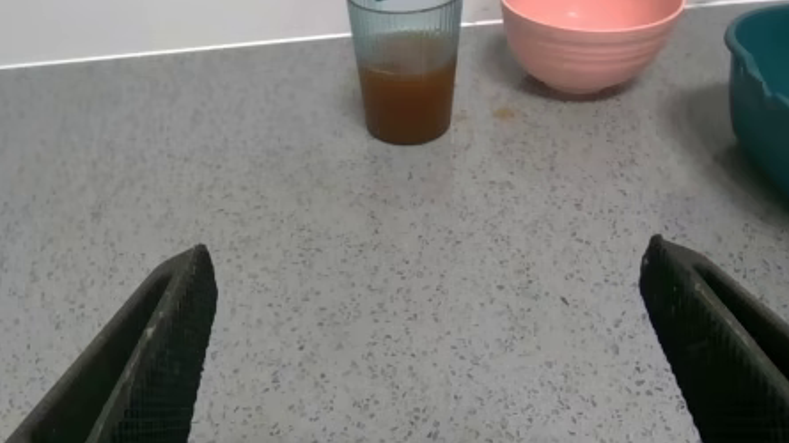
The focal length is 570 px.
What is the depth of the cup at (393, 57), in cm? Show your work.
Real size ~ 7.3 cm
Edge pixels: (357, 57), (456, 57)
Apparent size = 456 - 357 = 99 px
Distance from the camera = focal length * real size / apparent size = 570 * 7.3 / 99 = 42.0 cm
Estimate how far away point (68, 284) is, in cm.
37.2
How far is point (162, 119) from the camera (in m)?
0.515
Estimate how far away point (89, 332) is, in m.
0.342
